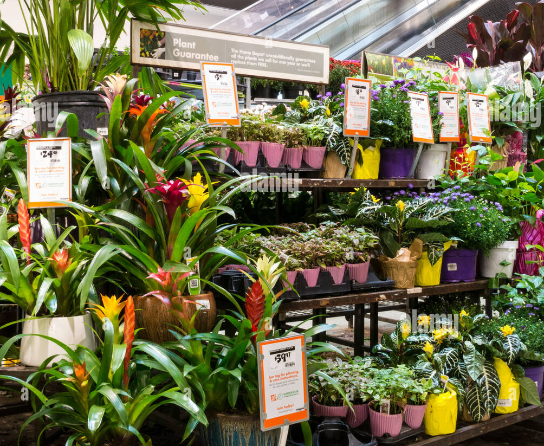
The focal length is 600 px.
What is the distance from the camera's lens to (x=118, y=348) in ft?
5.37

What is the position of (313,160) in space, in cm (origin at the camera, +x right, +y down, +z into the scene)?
(19, -28, 270)

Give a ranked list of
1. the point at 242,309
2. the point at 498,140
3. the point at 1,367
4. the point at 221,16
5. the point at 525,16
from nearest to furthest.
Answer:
the point at 1,367 < the point at 242,309 < the point at 498,140 < the point at 525,16 < the point at 221,16

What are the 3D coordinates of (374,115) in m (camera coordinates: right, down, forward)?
(0.50, -0.53, 2.91)

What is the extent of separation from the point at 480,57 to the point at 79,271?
11.0 ft

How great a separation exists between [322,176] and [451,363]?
1.01 metres

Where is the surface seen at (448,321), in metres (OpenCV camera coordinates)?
(0.85, 0.47, 2.89)

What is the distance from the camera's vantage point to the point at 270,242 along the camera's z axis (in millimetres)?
2497

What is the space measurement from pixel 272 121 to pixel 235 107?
30 cm

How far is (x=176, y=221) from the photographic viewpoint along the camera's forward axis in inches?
78.2

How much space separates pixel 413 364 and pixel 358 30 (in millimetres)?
5663

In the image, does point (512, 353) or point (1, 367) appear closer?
point (1, 367)

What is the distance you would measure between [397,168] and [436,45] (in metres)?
4.92

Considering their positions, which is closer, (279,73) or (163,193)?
(163,193)

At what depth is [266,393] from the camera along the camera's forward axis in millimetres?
1741

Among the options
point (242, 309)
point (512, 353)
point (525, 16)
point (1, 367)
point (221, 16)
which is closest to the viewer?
point (1, 367)

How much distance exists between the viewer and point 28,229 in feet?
6.10

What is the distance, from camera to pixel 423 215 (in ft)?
9.45

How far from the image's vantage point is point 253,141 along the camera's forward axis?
252 centimetres

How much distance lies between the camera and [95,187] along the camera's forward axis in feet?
7.27

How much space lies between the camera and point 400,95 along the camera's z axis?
2.92 meters

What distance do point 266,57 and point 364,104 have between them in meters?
0.51

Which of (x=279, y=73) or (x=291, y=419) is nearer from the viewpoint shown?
(x=291, y=419)
